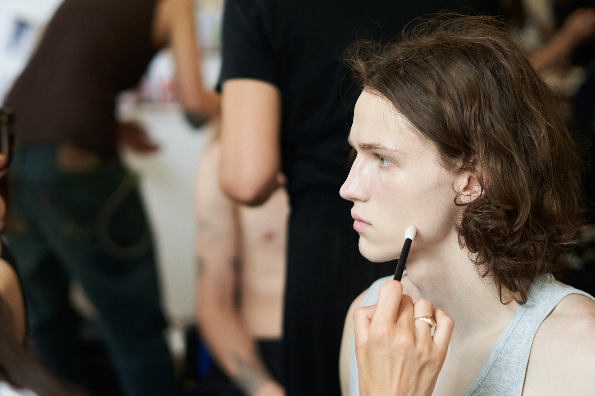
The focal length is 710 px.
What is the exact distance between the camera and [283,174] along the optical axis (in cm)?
123

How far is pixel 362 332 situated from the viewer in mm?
713

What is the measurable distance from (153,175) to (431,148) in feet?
8.43

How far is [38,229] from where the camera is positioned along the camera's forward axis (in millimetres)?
2124

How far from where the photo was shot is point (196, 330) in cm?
181

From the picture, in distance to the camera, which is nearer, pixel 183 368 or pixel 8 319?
pixel 8 319

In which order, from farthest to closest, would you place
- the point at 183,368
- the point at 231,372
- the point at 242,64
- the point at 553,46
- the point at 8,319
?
the point at 553,46, the point at 183,368, the point at 231,372, the point at 242,64, the point at 8,319

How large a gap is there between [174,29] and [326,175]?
3.38ft

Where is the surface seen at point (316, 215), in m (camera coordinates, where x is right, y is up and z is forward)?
(0.03, -0.03, 1.16)

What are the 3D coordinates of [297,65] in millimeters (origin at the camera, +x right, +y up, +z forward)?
(0, 207, 1120)

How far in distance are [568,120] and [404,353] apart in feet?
2.42

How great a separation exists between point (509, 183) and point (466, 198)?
0.05 m

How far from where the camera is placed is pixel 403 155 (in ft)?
2.66

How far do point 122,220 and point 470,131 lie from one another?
1.52m

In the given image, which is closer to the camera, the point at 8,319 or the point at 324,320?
the point at 8,319

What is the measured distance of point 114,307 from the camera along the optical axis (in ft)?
6.80

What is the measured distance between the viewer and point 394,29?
3.56ft

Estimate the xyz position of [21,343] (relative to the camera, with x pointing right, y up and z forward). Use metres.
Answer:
(-0.25, -0.13, 0.63)

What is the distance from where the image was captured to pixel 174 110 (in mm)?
3207

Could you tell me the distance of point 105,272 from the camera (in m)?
2.09

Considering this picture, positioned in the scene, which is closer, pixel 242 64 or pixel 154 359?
pixel 242 64

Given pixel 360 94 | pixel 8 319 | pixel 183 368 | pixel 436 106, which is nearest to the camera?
pixel 8 319

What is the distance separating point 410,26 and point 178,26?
1.04 meters
